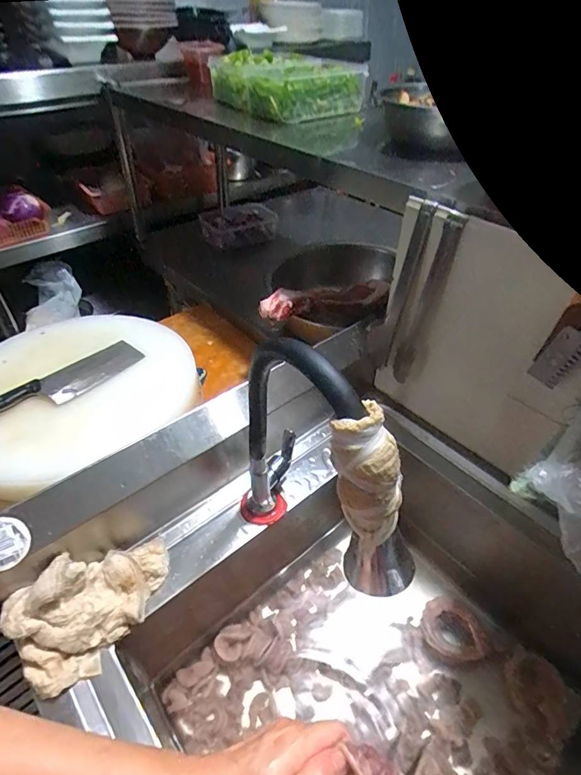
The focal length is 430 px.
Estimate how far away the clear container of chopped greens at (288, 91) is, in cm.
76.3
